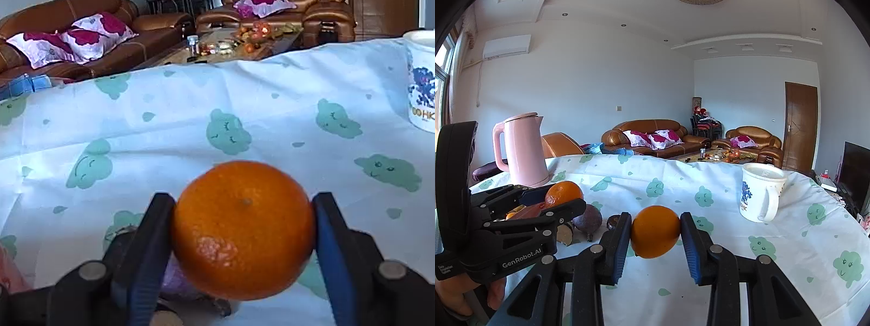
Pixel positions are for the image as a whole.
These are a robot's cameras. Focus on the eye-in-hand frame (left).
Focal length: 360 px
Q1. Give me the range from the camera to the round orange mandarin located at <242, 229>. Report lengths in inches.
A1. 3.8 in

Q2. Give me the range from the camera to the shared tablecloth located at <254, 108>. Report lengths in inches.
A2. 15.7 in

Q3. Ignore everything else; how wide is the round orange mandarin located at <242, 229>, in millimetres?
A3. 43 mm

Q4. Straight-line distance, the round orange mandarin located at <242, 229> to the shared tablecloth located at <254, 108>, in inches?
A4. 12.0 in

